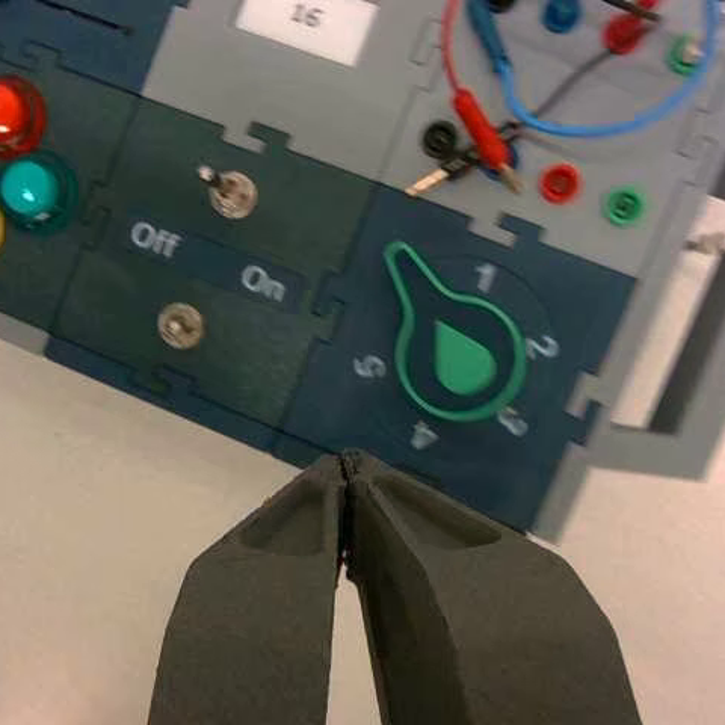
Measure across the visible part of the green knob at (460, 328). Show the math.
True span: about 3.9 cm
Opposite edges: (398, 335), (515, 323)
Span in the image = sqrt((515 - 398)^2 + (335 - 323)^2) = 118 px
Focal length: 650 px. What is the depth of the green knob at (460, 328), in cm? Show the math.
Distance from the camera = focal length * true span / span in the image = 650 * 3.9 / 118 = 21.5 cm
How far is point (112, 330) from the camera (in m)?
0.254
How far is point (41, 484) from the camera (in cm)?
35.2
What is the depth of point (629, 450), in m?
0.228
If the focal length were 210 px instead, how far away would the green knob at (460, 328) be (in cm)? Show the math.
Distance from the camera = focal length * true span / span in the image = 210 * 3.9 / 118 = 6.9 cm
